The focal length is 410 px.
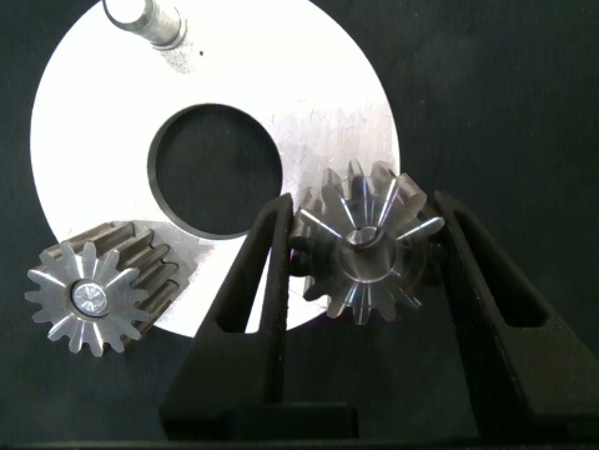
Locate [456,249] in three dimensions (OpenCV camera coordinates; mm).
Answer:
(37, 6, 93)

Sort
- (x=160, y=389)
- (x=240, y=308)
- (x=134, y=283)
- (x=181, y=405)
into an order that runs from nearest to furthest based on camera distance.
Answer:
(x=181, y=405), (x=240, y=308), (x=134, y=283), (x=160, y=389)

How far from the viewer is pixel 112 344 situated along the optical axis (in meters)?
0.142

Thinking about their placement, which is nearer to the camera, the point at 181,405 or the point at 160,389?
the point at 181,405

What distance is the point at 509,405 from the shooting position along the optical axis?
0.066 m

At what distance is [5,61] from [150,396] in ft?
0.484

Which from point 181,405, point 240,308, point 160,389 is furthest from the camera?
point 160,389

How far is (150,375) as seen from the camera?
0.185 metres

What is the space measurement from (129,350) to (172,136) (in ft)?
0.316

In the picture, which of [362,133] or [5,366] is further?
[5,366]

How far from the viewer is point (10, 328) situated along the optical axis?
185 mm

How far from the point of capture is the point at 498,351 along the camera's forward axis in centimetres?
7.0

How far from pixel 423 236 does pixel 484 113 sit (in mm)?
74

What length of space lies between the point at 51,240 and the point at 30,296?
0.130ft

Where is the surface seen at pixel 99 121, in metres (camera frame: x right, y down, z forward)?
(-0.072, -0.037, 0.152)

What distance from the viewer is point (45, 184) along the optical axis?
0.520ft

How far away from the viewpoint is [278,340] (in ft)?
0.265

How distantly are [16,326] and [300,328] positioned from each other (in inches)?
4.88

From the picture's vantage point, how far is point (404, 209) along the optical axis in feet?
0.331

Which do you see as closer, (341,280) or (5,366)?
(341,280)

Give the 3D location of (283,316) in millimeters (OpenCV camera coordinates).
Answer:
(-3, 20, 89)

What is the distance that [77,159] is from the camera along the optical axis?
15.6 centimetres

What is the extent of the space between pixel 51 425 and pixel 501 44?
0.828 ft
